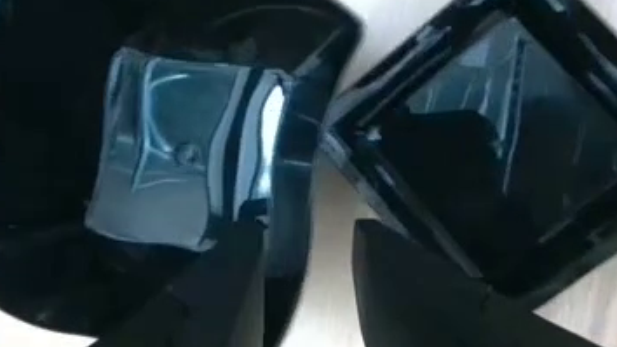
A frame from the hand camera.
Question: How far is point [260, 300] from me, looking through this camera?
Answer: It's 0.094 m away.

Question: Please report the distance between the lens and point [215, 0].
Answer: Its depth is about 0.134 m.

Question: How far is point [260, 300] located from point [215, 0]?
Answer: Around 0.076 m, point to point.

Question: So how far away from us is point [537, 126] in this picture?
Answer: That's 0.135 m.

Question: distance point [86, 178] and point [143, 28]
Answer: The distance is about 0.044 m.

